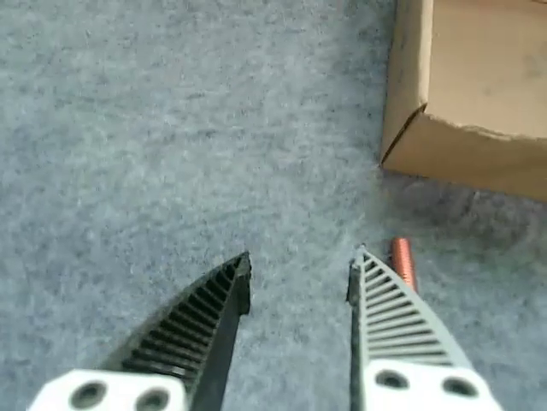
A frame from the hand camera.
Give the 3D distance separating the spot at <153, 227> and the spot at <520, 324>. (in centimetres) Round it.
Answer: From the spot at <153, 227> to the spot at <520, 324> it is 17cm.
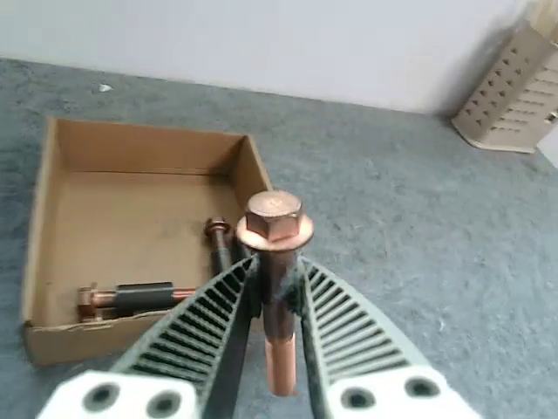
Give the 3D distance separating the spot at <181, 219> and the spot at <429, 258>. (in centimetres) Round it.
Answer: From the spot at <181, 219> to the spot at <429, 258> it is 25cm.
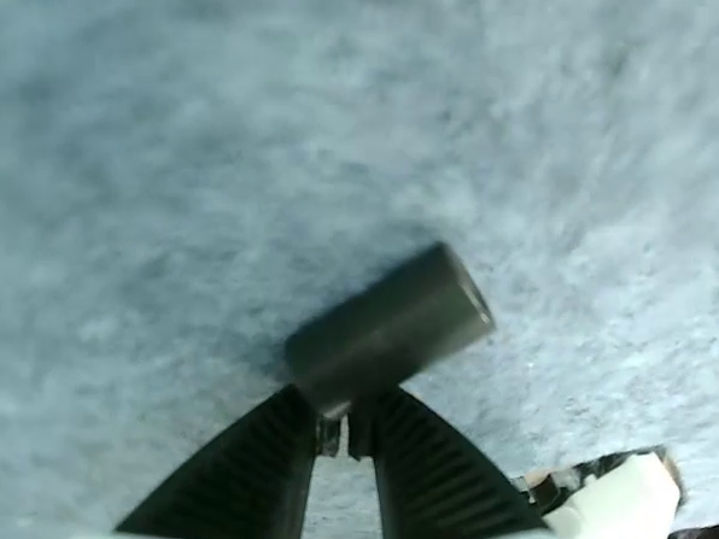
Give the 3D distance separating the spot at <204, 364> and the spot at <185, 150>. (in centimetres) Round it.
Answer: From the spot at <204, 364> to the spot at <185, 150> it is 5cm.
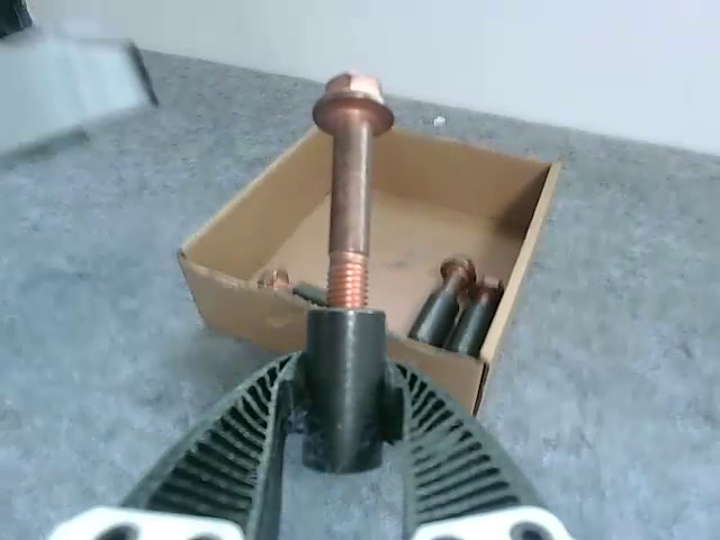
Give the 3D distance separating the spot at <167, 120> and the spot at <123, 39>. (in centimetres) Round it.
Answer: From the spot at <167, 120> to the spot at <123, 39> it is 22cm.
